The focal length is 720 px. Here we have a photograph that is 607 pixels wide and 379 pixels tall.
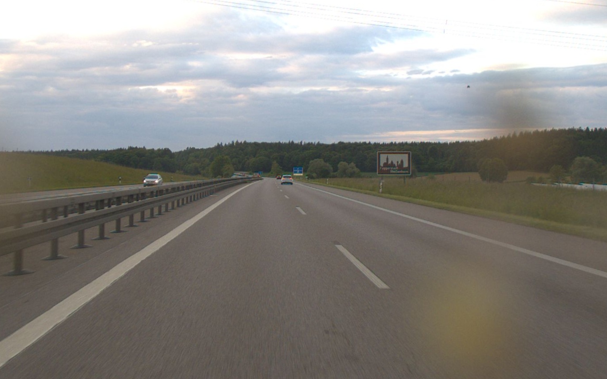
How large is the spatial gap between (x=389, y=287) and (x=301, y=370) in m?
4.43

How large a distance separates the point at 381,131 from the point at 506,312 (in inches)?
2224

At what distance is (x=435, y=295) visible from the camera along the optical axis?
30.9 ft

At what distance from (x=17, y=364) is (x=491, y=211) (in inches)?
1049

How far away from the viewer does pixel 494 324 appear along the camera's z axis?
755 cm

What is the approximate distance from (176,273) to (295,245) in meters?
4.89

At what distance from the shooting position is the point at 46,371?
17.9ft

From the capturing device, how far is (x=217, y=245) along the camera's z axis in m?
15.1

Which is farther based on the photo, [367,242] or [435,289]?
[367,242]

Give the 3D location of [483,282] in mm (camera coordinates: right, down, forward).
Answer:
(2592, 1278, 10464)

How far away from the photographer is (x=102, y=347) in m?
6.34

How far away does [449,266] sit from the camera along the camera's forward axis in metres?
12.3

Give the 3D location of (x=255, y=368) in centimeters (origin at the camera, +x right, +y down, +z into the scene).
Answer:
(-39, 139, 587)

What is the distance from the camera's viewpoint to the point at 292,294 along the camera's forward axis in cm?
914

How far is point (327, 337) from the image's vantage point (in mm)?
6850

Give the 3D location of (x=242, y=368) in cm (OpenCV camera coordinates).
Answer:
(-50, 139, 587)

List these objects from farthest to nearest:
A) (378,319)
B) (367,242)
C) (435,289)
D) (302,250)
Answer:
(367,242) → (302,250) → (435,289) → (378,319)

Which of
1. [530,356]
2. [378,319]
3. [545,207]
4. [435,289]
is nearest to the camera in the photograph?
[530,356]

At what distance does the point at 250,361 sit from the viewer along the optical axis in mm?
5885

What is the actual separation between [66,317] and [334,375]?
3.37 m

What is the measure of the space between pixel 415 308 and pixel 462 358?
228cm

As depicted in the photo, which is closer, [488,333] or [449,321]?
[488,333]

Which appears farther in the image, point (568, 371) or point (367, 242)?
point (367, 242)
